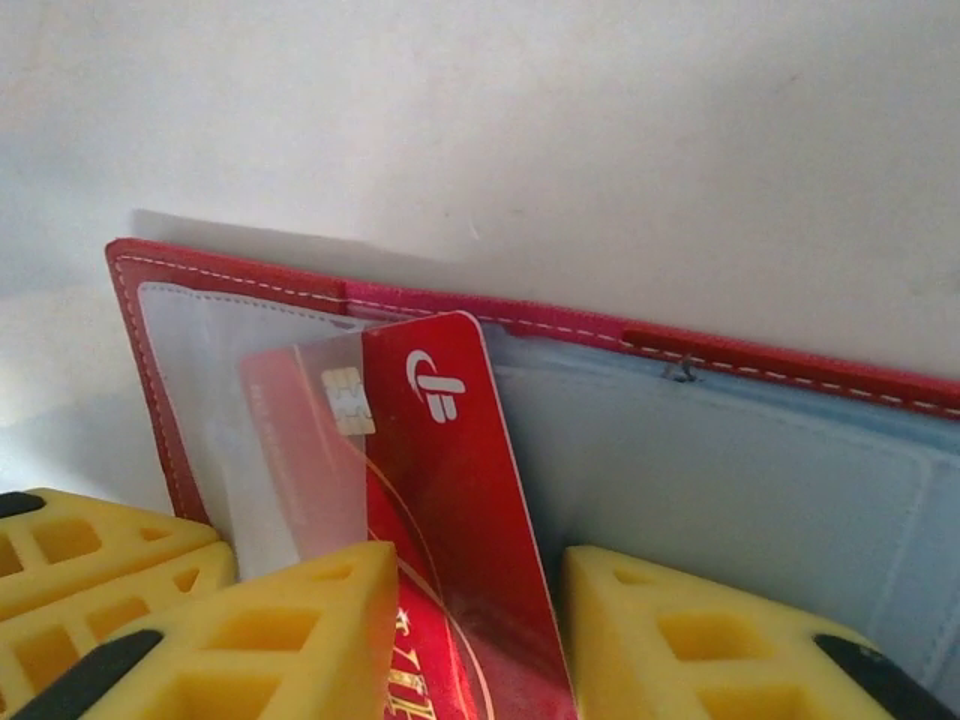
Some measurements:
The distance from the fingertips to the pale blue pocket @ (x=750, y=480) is 4.3 cm.
